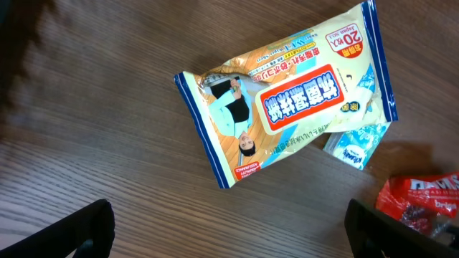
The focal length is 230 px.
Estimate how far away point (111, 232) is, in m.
0.095
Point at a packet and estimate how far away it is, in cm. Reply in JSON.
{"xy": [267, 100], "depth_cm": 24.5}
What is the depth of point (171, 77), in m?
0.255
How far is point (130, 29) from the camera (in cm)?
23.8
